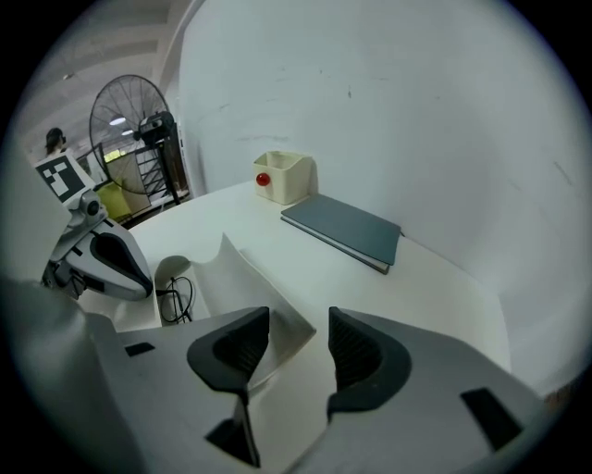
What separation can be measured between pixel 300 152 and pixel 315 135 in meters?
0.06

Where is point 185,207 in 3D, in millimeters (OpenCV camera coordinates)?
(-286, -73, 297)

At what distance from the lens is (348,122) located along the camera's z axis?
0.24 meters

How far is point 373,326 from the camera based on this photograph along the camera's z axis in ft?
0.22

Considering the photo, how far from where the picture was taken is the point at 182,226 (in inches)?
9.53

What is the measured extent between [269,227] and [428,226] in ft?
1.08

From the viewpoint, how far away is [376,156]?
0.24 meters

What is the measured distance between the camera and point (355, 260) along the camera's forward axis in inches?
8.11

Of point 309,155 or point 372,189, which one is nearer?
point 372,189

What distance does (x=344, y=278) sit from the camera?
181 mm

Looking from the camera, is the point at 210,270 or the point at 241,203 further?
the point at 241,203

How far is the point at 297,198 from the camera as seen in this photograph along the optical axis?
0.35 m

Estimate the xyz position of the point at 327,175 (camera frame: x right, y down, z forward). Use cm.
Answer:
(7.5, -15.3, 33.2)

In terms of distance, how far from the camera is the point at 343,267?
0.20 metres

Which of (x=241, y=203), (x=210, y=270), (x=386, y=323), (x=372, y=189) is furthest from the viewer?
(x=241, y=203)

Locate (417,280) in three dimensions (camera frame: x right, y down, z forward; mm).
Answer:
(193, 72, 180)

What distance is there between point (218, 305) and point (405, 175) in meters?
0.37

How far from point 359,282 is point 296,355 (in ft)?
0.39

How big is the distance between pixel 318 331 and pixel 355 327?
0.08m

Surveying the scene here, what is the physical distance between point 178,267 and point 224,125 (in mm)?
655

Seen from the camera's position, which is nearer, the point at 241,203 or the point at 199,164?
the point at 241,203

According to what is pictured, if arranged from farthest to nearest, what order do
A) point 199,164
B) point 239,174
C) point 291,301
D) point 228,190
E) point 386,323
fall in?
point 199,164 > point 239,174 > point 228,190 > point 291,301 > point 386,323

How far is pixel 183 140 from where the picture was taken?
0.95 meters
